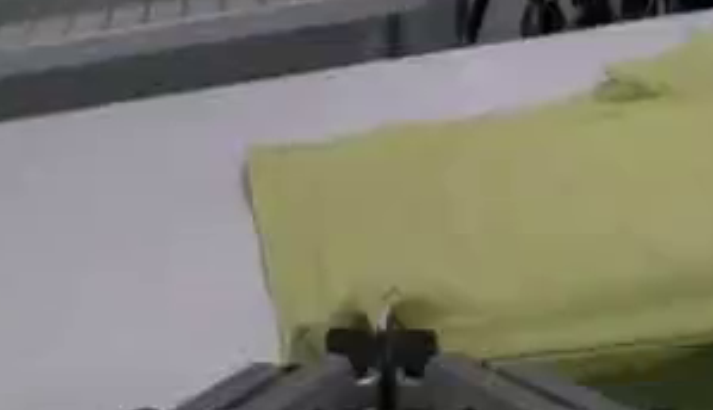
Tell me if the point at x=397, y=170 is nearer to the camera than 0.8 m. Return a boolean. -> true
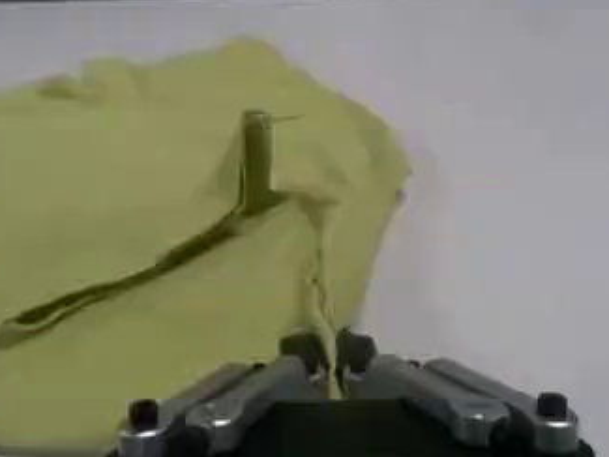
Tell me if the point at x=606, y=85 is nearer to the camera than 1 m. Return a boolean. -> true
